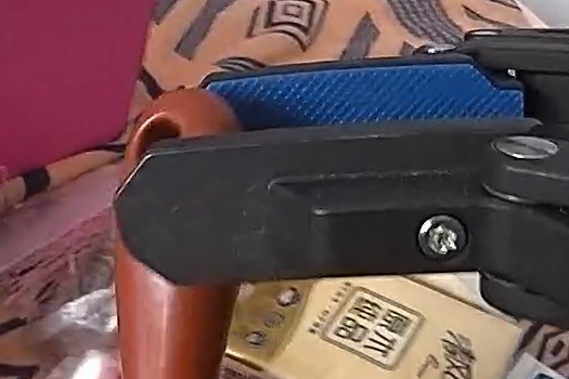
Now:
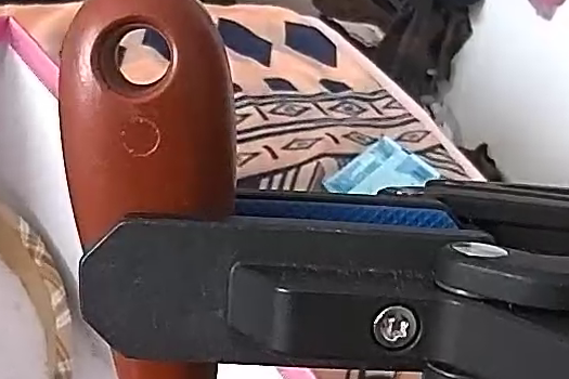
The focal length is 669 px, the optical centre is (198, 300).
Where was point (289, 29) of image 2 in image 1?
out of view
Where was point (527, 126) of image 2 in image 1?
out of view
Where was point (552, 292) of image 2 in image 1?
on the gripper
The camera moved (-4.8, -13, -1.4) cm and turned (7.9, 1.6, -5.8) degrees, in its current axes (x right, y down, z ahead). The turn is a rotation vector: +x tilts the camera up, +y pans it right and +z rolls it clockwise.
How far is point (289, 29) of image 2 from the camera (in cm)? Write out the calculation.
Match in image 1: out of view, so can't triangulate
Depth ≈ 63.8 cm
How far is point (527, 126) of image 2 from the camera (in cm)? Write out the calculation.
Match in image 1: out of view, so can't triangulate
Depth ≈ 145.4 cm
